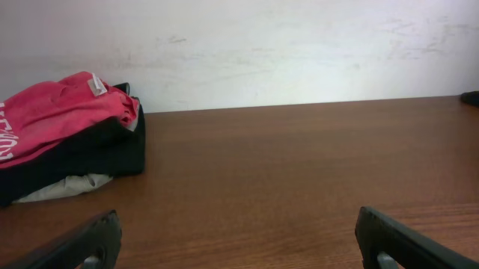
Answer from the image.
Query: Gust hitting the white cloth located at column 75, row 185 on its outward-facing side: would it move left or right in the photo?
Result: Right.
Query: Would the horizontal pixel coordinate of the centre be larger than that of the white cloth located at column 75, row 185?
Result: Yes.
